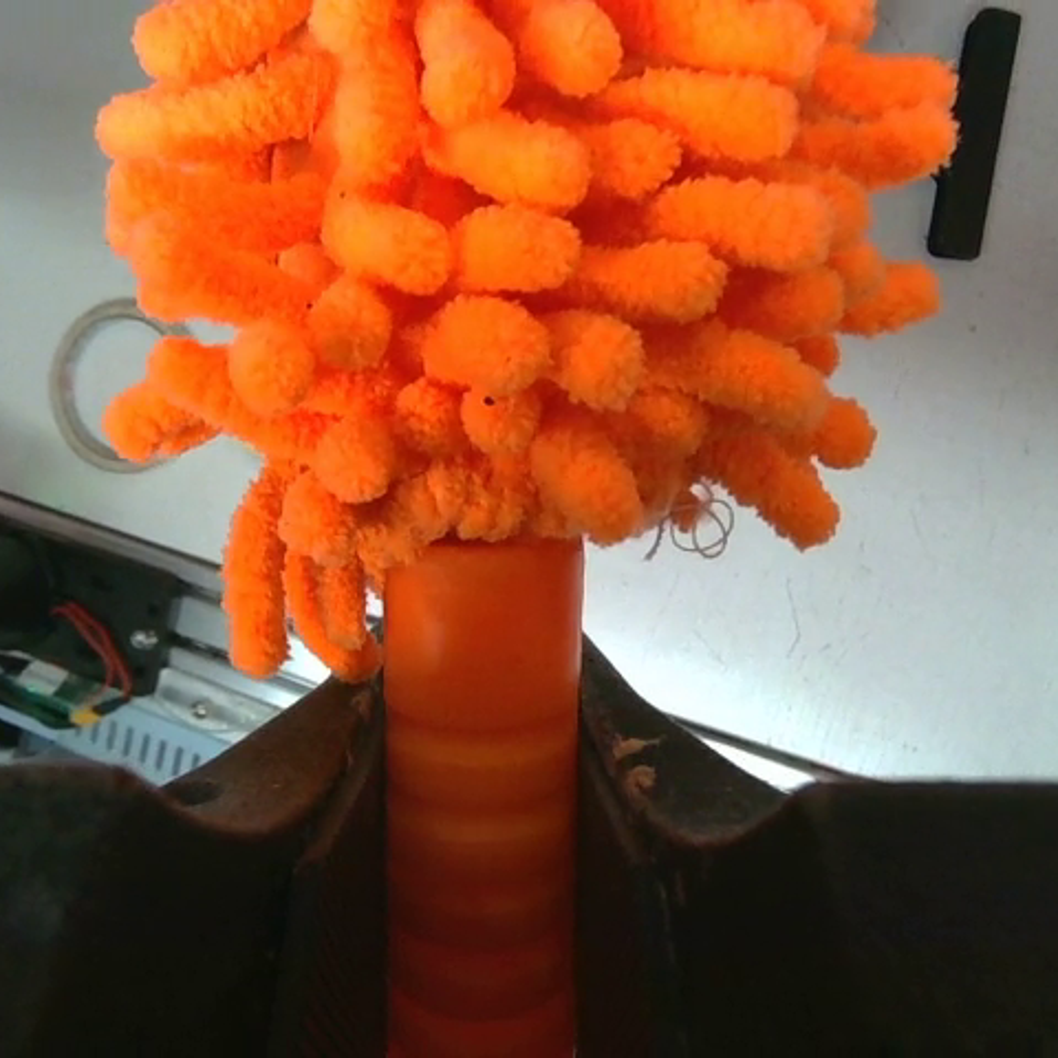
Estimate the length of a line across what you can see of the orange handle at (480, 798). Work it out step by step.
Physical size: about 2.3 cm
Edge pixels: (389, 797), (574, 801)
Size in the image = sqrt((574 - 389)^2 + (801 - 797)^2) = 185 px
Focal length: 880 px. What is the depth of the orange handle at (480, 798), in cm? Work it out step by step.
Depth = focal length * physical size / size in the image = 880 * 2.3 / 185 = 10.9 cm
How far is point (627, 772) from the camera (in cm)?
8.9
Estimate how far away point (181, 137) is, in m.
0.092
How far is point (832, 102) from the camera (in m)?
0.098
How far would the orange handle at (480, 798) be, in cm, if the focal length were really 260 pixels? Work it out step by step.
Depth = focal length * physical size / size in the image = 260 * 2.3 / 185 = 3.2 cm
